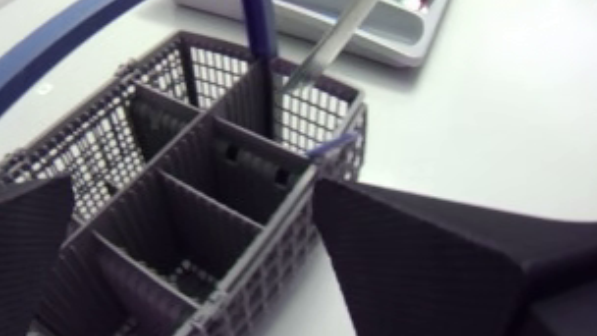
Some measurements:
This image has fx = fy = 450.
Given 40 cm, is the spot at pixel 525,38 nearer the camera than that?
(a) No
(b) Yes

(a)

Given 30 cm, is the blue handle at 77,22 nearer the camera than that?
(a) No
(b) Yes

(b)

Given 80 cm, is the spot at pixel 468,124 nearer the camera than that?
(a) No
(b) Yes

(b)

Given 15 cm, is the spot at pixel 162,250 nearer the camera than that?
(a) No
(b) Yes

(a)

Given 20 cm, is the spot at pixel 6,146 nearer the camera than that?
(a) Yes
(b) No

(b)

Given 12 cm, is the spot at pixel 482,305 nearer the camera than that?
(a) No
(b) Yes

(b)

